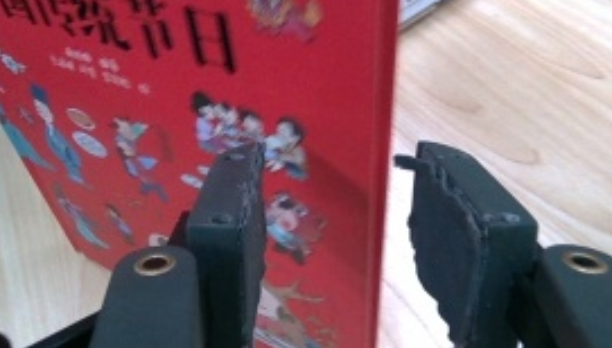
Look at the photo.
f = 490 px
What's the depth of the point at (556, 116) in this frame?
10.0 in
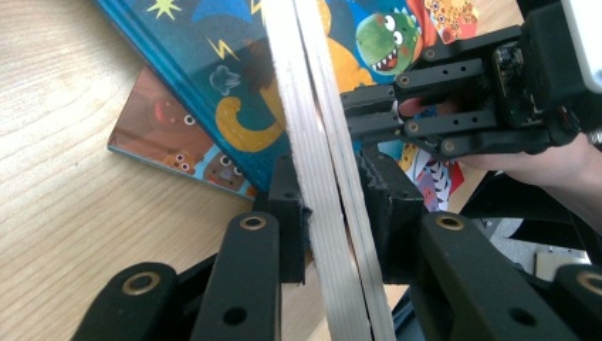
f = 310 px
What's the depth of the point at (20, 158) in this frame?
5.8 in
